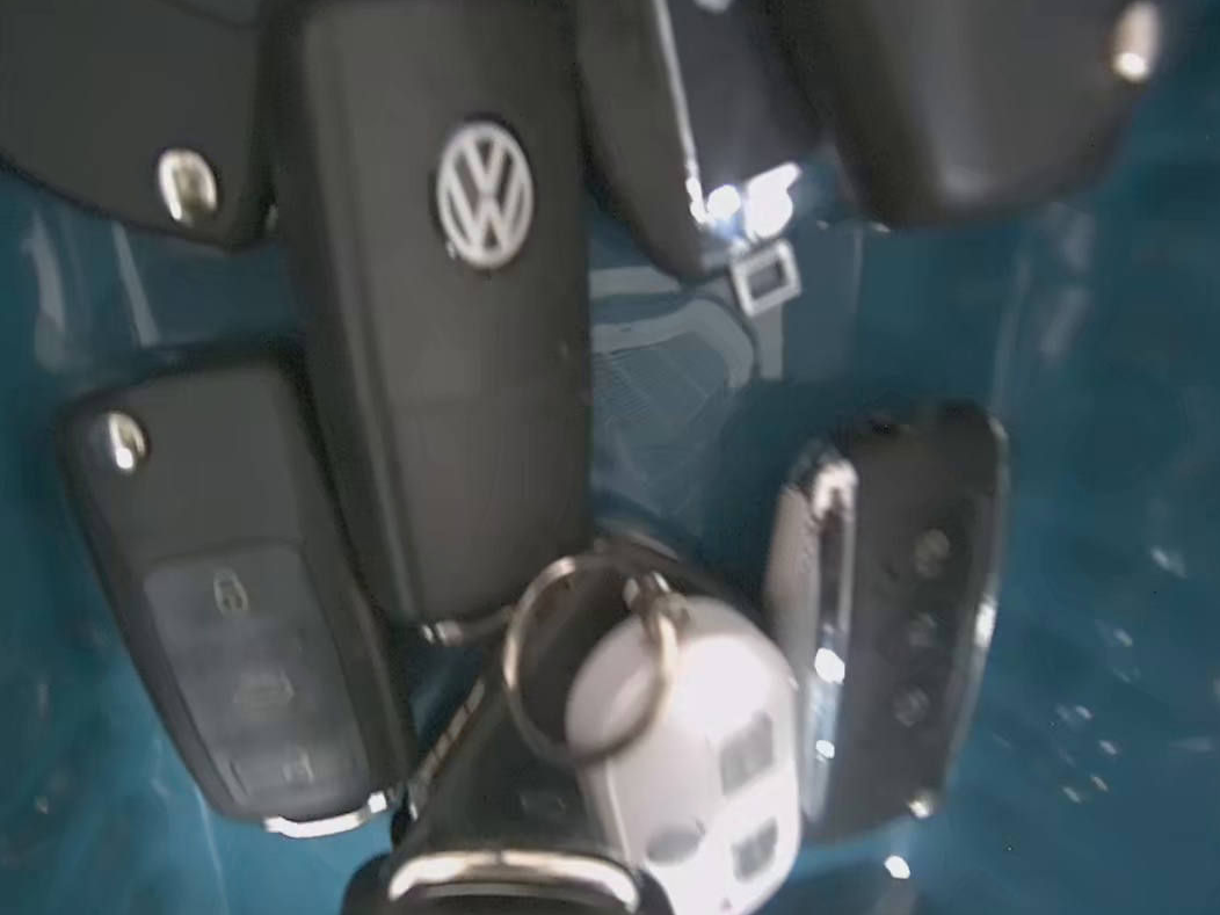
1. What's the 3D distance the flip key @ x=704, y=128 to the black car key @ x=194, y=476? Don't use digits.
sixty-seven millimetres
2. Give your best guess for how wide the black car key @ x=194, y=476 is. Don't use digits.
thirty millimetres
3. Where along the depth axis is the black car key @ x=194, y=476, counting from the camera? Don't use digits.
ninety-three millimetres
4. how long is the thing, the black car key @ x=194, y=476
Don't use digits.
sixty-three millimetres
